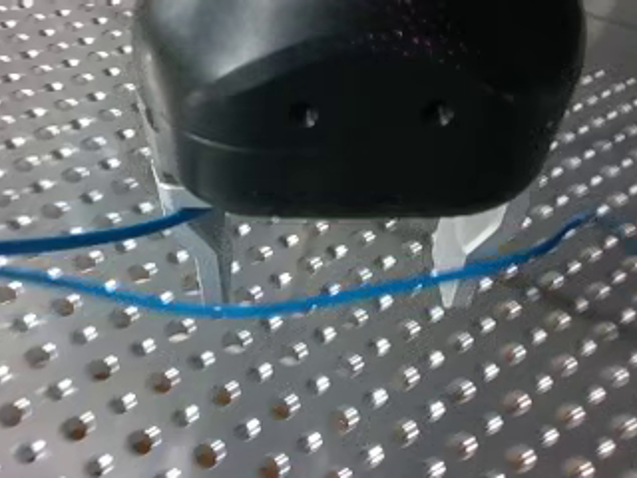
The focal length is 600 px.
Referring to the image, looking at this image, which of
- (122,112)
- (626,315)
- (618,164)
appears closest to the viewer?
(626,315)

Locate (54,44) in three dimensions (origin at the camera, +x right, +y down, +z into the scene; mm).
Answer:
(-129, -95, 293)

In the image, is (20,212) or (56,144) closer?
(20,212)

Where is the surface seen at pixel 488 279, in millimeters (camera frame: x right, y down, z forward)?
(67, 16, 243)

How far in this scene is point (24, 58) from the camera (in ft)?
0.921

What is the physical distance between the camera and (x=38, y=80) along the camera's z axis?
0.272 meters

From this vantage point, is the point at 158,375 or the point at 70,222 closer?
the point at 158,375

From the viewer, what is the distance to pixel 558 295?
0.806ft

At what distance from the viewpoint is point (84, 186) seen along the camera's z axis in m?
0.238

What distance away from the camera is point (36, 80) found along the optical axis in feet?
0.891

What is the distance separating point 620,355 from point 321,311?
0.374ft

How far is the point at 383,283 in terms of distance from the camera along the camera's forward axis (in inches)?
9.13

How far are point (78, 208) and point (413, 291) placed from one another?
13.3cm

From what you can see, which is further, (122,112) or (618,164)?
(618,164)

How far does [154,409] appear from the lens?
0.602 ft

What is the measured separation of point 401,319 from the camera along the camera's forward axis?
22.2 cm

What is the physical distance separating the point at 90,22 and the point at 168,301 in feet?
0.598

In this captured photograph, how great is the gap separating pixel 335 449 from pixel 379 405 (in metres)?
0.022

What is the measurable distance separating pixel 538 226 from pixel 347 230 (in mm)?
87

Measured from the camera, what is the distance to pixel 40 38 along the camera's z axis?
29.5cm

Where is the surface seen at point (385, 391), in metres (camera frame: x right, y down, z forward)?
(0.022, 0.051, 0.202)

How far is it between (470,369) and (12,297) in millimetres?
160

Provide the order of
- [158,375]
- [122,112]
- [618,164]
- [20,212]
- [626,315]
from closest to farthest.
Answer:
1. [158,375]
2. [20,212]
3. [626,315]
4. [122,112]
5. [618,164]
